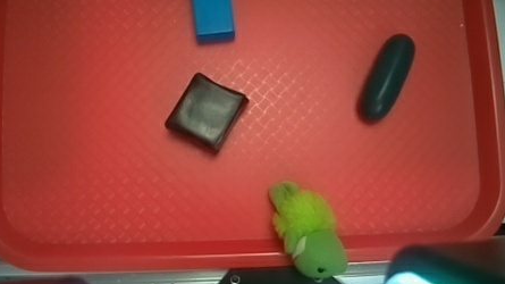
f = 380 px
Estimate the physical length of the green animal from the picture. I need it in inches. Return JSON. -> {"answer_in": 2.9}
Estimate the camera's range to the green animal. I need it in inches. Return JSON. -> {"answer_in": 9.9}
Quick check: width of the green animal? I need it in inches. Return JSON. -> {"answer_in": 1.6}
Let me check the distance from the green animal @ (310, 232) to the red tray @ (9, 117). I need it in inches. Return JSON. -> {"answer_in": 9.8}
